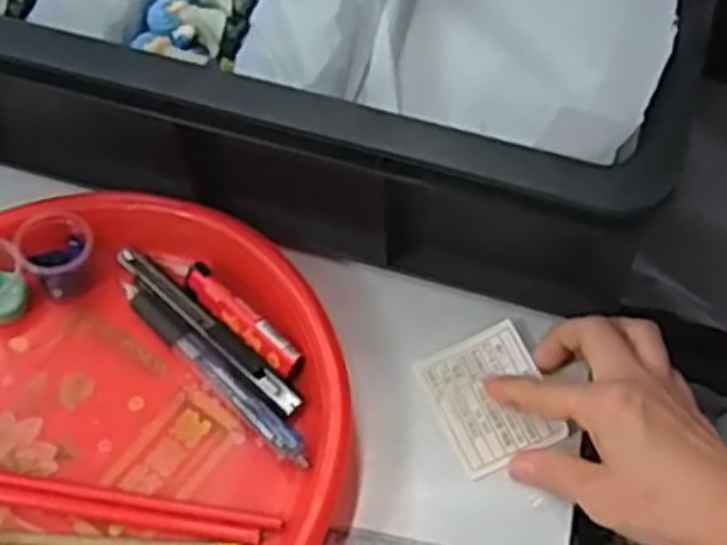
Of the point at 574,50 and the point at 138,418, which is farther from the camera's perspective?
the point at 574,50

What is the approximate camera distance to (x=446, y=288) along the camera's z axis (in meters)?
0.500

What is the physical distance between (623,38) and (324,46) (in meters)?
0.181

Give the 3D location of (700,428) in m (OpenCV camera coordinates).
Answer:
(0.144, 0.067, 0.402)

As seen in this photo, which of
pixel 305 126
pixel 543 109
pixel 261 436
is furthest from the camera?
pixel 543 109

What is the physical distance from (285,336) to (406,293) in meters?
0.067

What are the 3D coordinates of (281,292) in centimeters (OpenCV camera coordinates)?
(-4.1, 1.0, 48.4)

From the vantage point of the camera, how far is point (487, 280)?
493 millimetres

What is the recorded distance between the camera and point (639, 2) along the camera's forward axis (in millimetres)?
579

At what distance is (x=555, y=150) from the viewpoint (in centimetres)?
39.9

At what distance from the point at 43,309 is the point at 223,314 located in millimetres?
100

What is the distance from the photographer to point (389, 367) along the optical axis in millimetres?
489

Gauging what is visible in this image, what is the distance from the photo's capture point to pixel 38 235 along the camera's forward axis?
1.617 ft

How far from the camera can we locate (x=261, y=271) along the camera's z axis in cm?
49.1

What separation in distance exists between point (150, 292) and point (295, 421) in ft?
0.342

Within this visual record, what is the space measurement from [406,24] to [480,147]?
0.618ft

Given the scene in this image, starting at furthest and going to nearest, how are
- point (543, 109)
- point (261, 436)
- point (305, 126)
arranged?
point (543, 109), point (261, 436), point (305, 126)

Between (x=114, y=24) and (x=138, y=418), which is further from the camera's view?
(x=114, y=24)

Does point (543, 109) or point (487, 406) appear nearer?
point (487, 406)

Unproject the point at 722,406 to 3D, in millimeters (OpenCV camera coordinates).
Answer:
(261, 97, 685)

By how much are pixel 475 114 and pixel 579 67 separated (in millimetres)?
74

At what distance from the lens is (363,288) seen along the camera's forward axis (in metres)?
0.503

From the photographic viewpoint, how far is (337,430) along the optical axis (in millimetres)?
445
